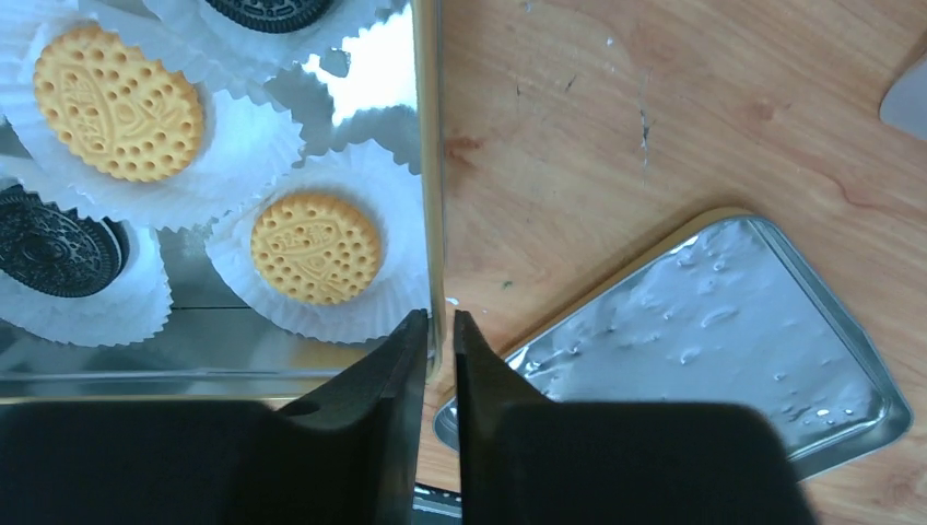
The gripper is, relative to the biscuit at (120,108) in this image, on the right.
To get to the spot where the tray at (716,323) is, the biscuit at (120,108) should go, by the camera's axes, 9.0 inches right, 3.1 inches down and 2.8 inches forward.
